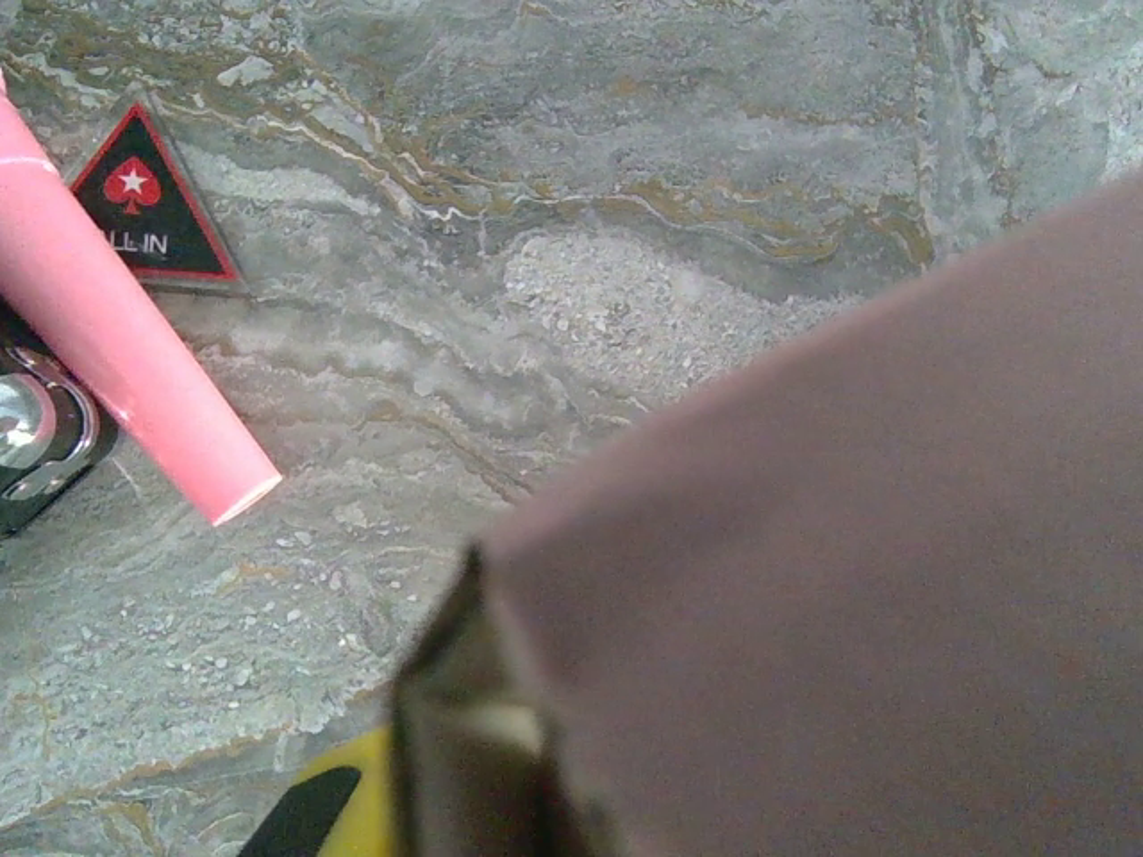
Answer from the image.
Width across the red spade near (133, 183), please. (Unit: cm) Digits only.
1.3
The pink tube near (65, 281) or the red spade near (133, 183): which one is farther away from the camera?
red spade
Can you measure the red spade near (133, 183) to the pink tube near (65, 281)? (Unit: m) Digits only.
0.046
